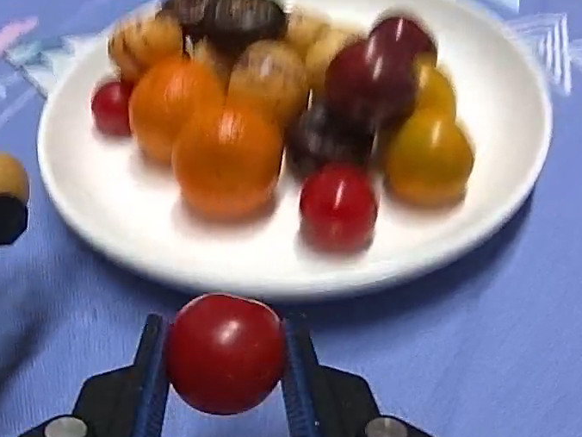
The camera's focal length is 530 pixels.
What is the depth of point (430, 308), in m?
0.194
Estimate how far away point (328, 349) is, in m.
0.190
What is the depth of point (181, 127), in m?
0.240
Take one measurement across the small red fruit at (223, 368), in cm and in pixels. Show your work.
Real size ≈ 2.7 cm
Opposite edges: (221, 414), (228, 296)
Size in pixels = √((228 - 221)² + (414 - 296)²) = 118 px
